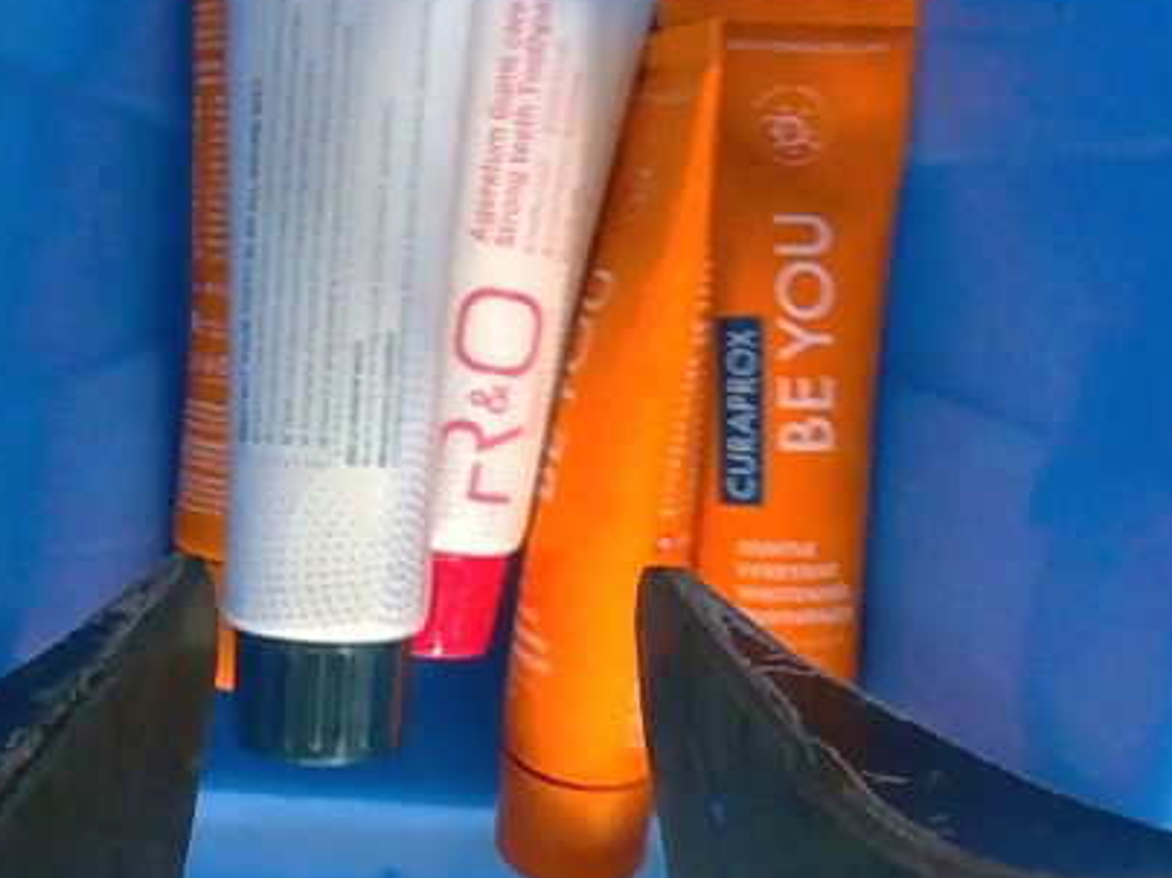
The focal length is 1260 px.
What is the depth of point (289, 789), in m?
0.248
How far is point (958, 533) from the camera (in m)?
0.190
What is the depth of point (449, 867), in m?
0.230
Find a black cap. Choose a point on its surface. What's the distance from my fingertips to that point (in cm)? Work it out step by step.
Where the fingertips would meet: pixel (420, 607), depth ≈ 14.9 cm
Black cap: pixel (318, 690), depth ≈ 18.5 cm
Ahead = object depth − fingertip depth = 18.5 − 14.9 = 3.6 cm
Right of the fingertips ≈ -1.5 cm
Down from the fingertips ≈ 1.7 cm
Total distance = √(ahead² + right² + down²) = √(3.6² + (-1.5)² + 1.7²) = 4.3 cm
